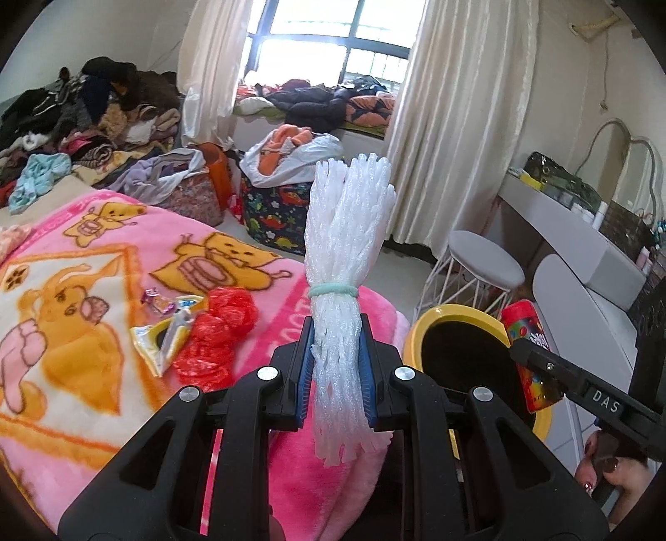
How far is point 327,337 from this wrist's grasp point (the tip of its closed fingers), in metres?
0.03

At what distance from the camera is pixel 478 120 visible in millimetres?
995

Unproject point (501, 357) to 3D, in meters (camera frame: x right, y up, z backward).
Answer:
(0.295, -0.162, -0.356)

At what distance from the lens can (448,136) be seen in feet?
3.62

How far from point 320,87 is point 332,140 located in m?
0.64

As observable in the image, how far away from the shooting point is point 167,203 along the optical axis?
104.9 cm

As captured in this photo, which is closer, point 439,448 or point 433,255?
point 439,448

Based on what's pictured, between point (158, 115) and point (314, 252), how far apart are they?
5.849 ft

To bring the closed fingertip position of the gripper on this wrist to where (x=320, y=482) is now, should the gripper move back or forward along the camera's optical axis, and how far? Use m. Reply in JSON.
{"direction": "forward", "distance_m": 0.035}

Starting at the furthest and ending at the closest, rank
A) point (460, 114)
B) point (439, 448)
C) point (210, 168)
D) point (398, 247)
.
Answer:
1. point (398, 247)
2. point (210, 168)
3. point (460, 114)
4. point (439, 448)

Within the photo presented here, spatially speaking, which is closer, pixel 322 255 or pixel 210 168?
pixel 322 255

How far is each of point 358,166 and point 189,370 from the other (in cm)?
24.4

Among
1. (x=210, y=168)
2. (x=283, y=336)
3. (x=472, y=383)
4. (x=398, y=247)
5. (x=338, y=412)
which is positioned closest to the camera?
(x=338, y=412)

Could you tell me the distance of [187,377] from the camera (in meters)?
0.21

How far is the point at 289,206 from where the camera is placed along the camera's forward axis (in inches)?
45.43

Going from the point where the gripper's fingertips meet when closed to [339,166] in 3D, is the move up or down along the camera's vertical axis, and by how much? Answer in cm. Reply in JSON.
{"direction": "up", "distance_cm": 8.4}

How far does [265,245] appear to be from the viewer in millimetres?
1338

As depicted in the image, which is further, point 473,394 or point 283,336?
point 283,336

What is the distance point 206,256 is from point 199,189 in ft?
3.52

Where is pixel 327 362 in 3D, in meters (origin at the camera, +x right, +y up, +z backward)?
(-0.002, -0.038, -0.096)

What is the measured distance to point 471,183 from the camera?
112.8cm

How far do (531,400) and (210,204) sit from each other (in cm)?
155.1

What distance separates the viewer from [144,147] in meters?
1.16

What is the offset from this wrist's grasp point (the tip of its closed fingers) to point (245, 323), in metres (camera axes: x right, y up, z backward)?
(-0.098, -0.031, -0.141)

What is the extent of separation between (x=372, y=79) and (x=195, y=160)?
1.22 metres

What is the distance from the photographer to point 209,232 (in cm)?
44.8

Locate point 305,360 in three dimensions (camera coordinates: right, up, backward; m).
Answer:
(-0.010, -0.034, -0.087)
